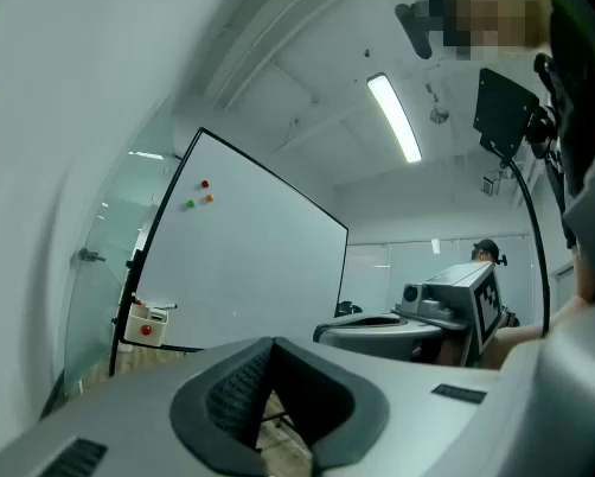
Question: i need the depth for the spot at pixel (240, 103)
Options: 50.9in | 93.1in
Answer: 93.1in

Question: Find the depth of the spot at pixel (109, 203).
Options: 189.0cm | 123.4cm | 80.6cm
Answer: 80.6cm

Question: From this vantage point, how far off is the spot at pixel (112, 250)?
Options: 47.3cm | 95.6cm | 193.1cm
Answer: 95.6cm

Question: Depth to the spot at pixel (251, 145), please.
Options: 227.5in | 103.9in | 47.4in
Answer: 103.9in

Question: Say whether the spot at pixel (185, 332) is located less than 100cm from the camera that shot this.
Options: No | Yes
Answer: Yes

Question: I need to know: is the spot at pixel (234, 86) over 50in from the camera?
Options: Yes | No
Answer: Yes

